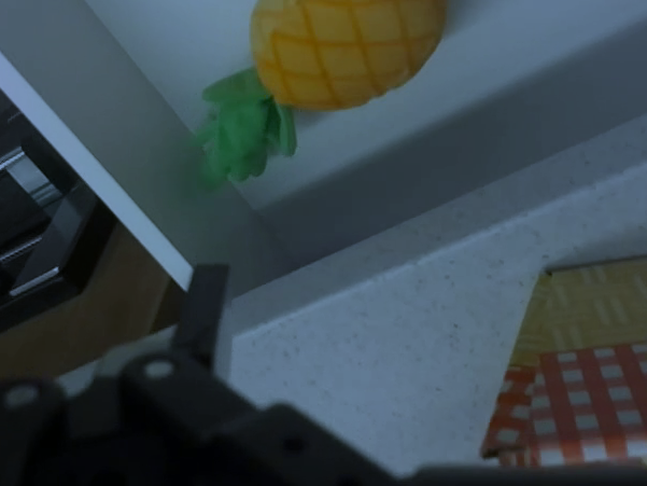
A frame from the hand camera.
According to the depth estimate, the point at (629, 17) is 40.1 centimetres from the camera.
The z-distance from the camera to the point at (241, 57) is 42.4 centimetres.
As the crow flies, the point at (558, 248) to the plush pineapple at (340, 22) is 12.0 centimetres.
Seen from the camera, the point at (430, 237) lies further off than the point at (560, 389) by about 7.8 centimetres.
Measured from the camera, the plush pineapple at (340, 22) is 30.9 centimetres away.
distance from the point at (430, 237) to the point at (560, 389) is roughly 9.3 centimetres
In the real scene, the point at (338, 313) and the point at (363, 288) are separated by 1.7 centimetres, point to point.
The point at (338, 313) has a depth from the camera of 32.1 centimetres.
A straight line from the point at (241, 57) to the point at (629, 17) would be 20.1 centimetres long.
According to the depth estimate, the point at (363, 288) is 31.2 centimetres from the camera.
